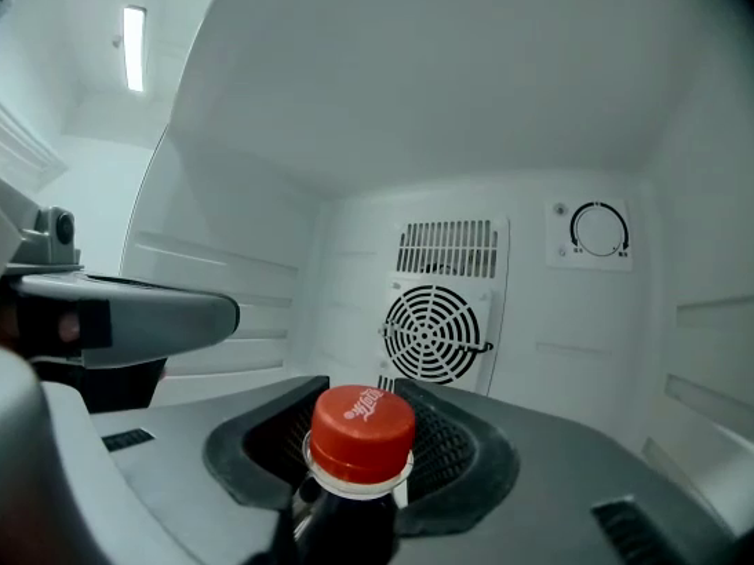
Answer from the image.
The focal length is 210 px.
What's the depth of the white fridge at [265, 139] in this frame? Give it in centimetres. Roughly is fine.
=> Depth: 15 centimetres.
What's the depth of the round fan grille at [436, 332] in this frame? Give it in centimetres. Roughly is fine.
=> Depth: 16 centimetres.
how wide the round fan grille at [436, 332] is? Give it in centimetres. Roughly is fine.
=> Best guess: 8 centimetres.
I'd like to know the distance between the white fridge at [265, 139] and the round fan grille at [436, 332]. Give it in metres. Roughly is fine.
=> Looks like 0.21 metres.
